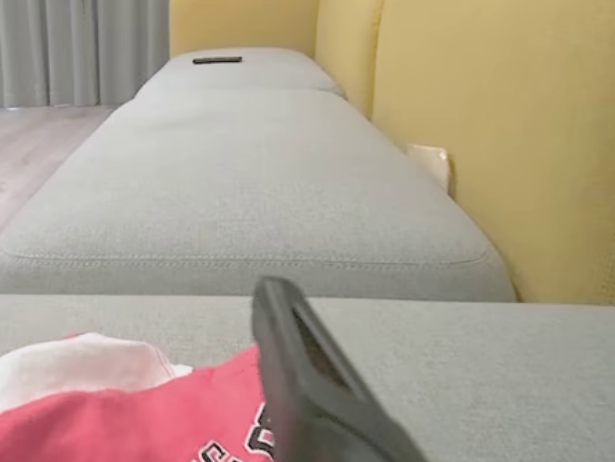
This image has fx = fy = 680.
Input: which of pixel (559, 382) and pixel (194, 14) does the camera see from farther away
1) pixel (194, 14) 2) pixel (559, 382)
Output: 1)
Input: Of the two, pixel (143, 371) and pixel (105, 39), which one is farther back?
1) pixel (105, 39) 2) pixel (143, 371)
Output: 1)
Input: Give me the range from the camera to pixel (206, 328).
1) 0.451 m 2) 0.794 m 3) 2.460 m 4) 1.398 m
Output: 1)
Input: Using depth, how far is pixel (407, 166) from pixel (206, 328)?
1) 0.308 m 2) 0.436 m 3) 0.616 m
Output: 3)
Input: What's the depth of pixel (407, 166) in this frame?
1) 1.016 m 2) 0.712 m 3) 2.068 m 4) 1.450 m
Output: 1)
